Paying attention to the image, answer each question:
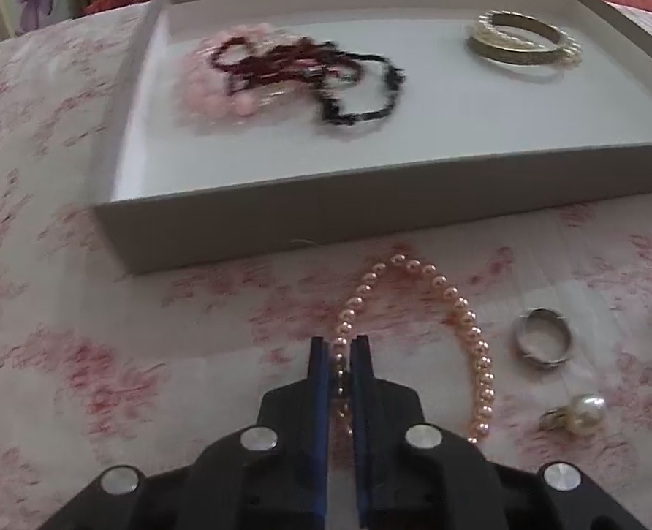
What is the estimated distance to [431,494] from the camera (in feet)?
0.229

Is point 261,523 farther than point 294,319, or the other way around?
point 294,319

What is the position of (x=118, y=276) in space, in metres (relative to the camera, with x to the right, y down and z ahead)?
(-0.073, 0.005, 0.147)

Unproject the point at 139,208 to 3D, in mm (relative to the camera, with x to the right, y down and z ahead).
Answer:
(-54, -16, 122)

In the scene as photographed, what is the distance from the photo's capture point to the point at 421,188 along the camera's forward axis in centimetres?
13.8

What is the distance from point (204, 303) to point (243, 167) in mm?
63

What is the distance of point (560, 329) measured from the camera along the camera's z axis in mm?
133

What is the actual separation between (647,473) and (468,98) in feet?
0.614

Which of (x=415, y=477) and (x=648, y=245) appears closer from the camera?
(x=415, y=477)

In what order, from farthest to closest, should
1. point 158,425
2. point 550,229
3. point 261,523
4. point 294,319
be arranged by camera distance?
point 550,229 → point 294,319 → point 158,425 → point 261,523

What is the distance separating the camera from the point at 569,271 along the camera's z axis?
14.7cm

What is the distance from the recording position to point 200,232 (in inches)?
5.33

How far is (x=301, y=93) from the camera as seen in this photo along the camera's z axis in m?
0.205

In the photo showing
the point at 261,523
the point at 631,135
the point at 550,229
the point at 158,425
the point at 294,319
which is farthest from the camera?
the point at 631,135

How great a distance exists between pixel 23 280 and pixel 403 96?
0.623 ft

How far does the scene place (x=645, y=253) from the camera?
15.1 centimetres

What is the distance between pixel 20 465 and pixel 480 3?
36.9cm

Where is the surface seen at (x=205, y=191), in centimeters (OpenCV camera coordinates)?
(-3.4, -2.0, 12.2)

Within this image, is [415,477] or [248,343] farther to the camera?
[248,343]

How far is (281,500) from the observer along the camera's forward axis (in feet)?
0.224

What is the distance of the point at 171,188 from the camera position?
0.557 ft

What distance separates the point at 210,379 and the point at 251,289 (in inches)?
1.30

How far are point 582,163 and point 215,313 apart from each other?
137 millimetres
